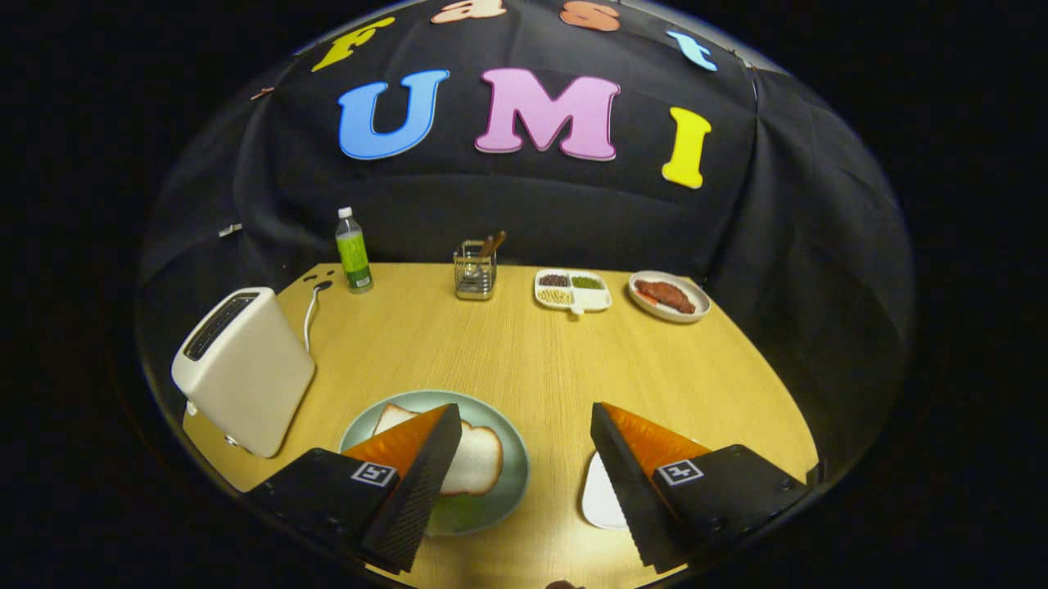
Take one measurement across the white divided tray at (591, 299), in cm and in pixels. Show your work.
Physical size ≈ 15.9 cm
Opposite edges: (534, 287), (609, 293)
Size in pixels = sqrt((609 - 534)^2 + (293 - 287)^2) = 75 px
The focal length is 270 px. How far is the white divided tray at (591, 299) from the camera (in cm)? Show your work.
Depth = focal length * physical size / size in pixels = 270 * 15.9 / 75 = 57.2 cm
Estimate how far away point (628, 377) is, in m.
0.359
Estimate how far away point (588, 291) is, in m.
0.549
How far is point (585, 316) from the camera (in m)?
0.494
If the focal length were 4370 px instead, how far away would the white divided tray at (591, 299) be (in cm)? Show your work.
Depth = focal length * physical size / size in pixels = 4370 * 15.9 / 75 = 926.4 cm
